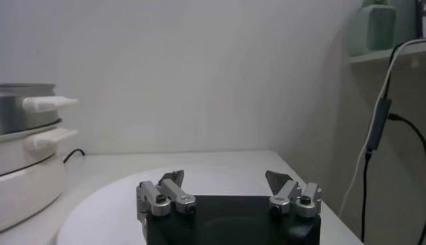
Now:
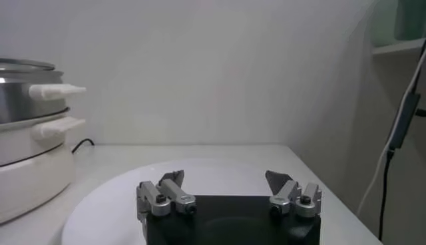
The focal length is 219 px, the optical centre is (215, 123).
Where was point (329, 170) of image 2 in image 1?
[314, 172]
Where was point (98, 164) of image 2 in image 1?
[89, 174]
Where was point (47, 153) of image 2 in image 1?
[40, 163]
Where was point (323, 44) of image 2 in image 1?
[304, 54]
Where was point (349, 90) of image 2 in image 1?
[330, 97]
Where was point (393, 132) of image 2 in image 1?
[368, 135]
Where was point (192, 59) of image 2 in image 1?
[181, 69]
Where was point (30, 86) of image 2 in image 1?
[24, 99]
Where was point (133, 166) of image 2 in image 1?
[124, 174]
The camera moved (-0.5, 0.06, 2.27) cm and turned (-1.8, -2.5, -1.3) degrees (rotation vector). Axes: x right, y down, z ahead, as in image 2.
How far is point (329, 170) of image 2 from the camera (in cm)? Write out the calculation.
Same point in image 1: (314, 172)
Lens distortion: small
Without the rotation = (314, 172) rotated by (1.8, 2.5, 1.3) degrees = (324, 168)
Disparity in x = 324 - 329 = -5 px, too small to triangulate
Depth ≈ 70.5 cm
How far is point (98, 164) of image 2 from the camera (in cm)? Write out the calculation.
Same point in image 1: (89, 174)
Lens distortion: small
Without the rotation = (89, 174) rotated by (1.8, 2.5, 1.3) degrees = (101, 163)
Disparity in x = 101 - 98 = 3 px, too small to triangulate
Depth ≈ 53.6 cm
